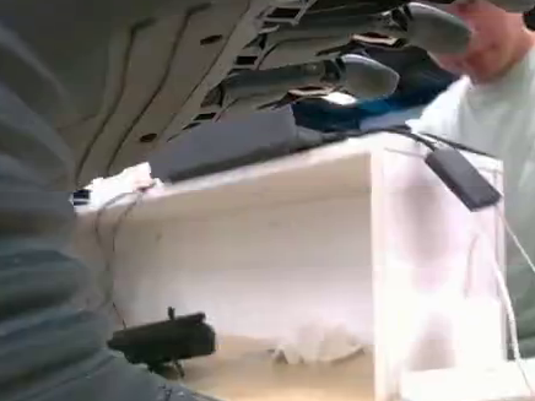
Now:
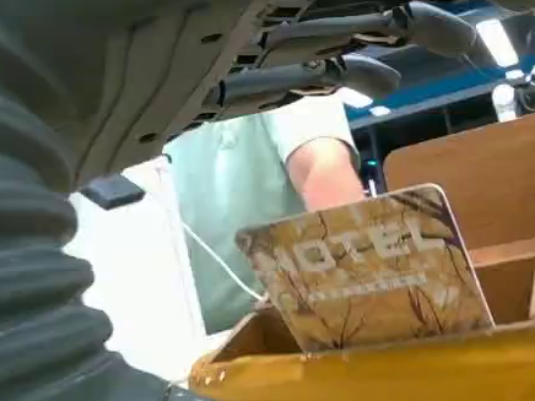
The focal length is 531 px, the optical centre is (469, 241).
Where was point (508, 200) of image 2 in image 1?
out of view
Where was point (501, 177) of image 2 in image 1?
out of view
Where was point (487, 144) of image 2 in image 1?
out of view
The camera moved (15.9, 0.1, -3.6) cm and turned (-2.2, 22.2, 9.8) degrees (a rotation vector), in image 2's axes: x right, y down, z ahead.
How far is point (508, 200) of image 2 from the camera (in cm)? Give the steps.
Same point in image 1: out of view, so can't triangulate
Estimated depth: about 26.4 cm
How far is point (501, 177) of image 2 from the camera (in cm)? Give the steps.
Same point in image 1: out of view, so can't triangulate
Estimated depth: about 26.4 cm
